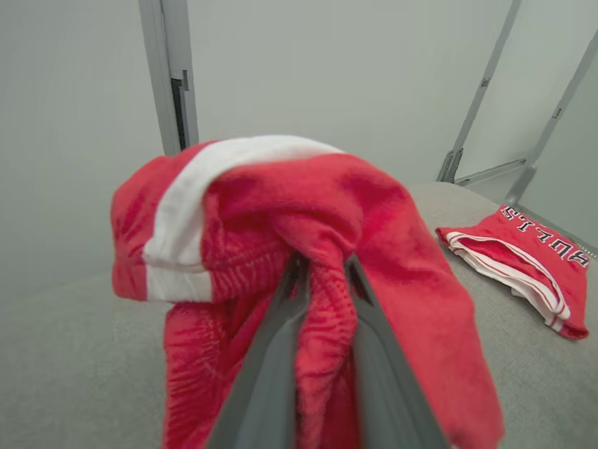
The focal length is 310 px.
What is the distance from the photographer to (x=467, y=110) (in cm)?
104.3

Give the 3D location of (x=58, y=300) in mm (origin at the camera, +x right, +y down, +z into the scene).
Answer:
(-247, 78, 328)

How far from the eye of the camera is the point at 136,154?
580 mm

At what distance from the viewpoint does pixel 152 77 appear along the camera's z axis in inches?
20.67

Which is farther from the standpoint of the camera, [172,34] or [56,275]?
[56,275]

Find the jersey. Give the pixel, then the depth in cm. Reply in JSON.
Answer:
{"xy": [524, 269], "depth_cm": 36.2}

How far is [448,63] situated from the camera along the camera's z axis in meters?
0.864

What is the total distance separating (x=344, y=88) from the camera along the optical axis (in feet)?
2.397

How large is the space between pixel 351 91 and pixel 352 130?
10.5 cm

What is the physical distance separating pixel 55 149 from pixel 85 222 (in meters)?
0.144

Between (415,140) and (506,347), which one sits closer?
(506,347)

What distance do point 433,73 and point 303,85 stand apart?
0.438 m

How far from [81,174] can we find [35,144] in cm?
7.5

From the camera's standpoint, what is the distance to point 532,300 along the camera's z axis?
0.341 metres

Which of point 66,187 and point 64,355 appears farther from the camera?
point 66,187

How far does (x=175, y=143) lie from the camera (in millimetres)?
609

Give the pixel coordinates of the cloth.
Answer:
(367,206)

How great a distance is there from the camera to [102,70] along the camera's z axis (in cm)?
48.5

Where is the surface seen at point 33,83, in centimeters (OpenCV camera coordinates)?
(-36.9, -19.7, 45.1)
